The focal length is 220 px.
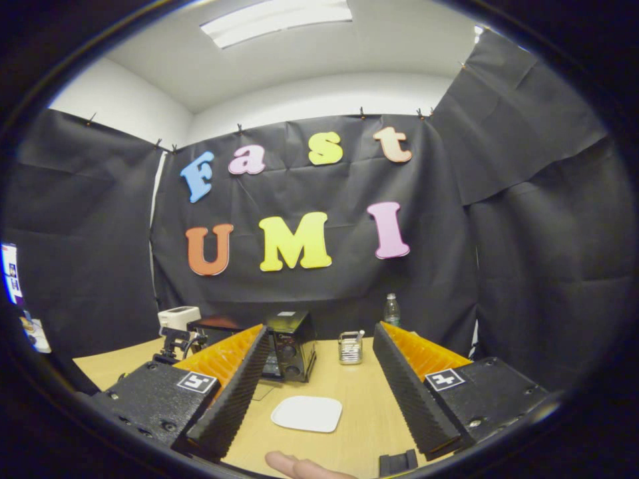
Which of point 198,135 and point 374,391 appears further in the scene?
point 198,135

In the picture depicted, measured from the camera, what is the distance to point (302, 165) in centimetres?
112.0

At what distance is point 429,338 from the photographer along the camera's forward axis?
0.833 m

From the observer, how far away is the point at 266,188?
1.117 metres

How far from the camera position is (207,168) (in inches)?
46.84

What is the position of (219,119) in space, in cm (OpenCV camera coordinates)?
(-110.8, -154.0, 183.7)

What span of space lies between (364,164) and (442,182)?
1.444ft

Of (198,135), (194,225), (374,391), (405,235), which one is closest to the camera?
(374,391)

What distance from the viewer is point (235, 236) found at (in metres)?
1.071

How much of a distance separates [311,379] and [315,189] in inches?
37.85

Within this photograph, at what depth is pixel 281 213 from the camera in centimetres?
108.2

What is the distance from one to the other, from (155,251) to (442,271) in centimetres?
165.8

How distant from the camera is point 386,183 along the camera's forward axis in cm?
103.4

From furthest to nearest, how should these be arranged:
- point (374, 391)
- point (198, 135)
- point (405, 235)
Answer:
point (198, 135) > point (405, 235) > point (374, 391)

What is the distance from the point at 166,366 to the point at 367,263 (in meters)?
0.947

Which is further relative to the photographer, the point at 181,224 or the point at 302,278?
the point at 181,224

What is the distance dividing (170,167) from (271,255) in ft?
3.804

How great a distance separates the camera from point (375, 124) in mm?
1121

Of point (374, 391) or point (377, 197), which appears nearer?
point (374, 391)

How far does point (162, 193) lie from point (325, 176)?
1145 millimetres

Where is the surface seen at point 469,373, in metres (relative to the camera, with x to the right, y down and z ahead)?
(0.070, 0.069, 0.060)

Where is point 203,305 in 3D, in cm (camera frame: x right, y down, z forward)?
(-64.3, 40.8, 100.2)

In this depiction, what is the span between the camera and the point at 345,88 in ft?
5.444
